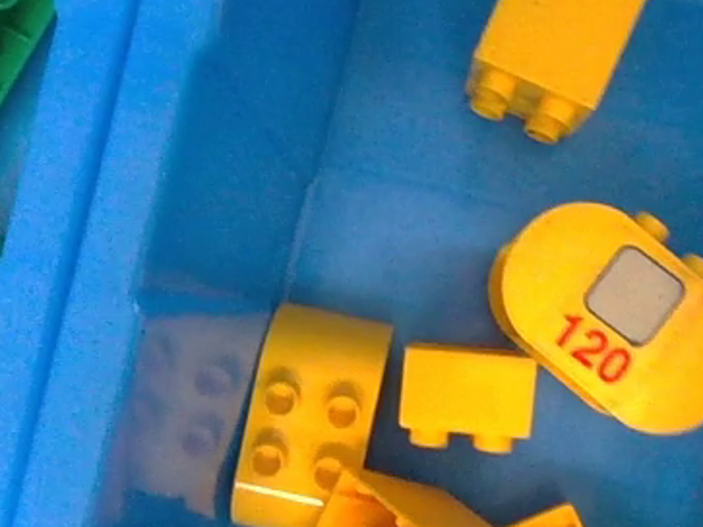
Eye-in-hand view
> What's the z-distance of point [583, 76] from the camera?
~17.9cm
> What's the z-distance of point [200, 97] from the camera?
~11.4cm
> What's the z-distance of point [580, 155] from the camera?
~20.9cm
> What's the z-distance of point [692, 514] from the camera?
~19.7cm
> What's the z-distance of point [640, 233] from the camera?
~17.7cm
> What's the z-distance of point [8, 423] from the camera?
~10.5cm
